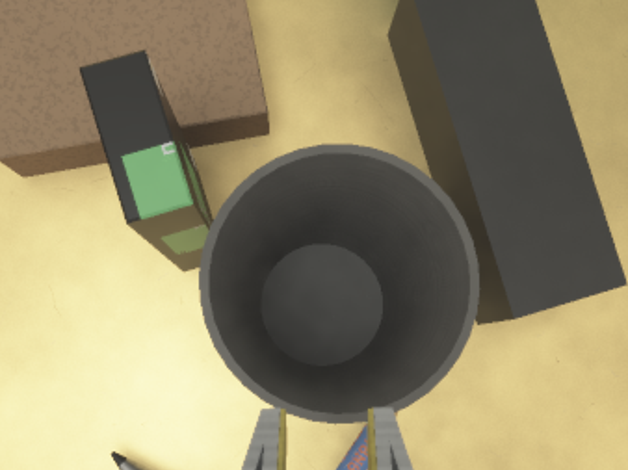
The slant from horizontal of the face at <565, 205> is 0 deg.
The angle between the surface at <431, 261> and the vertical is 7 deg.
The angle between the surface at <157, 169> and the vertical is 90 deg.
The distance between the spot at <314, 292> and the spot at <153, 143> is 14 centimeters.
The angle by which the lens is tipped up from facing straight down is 10 deg.
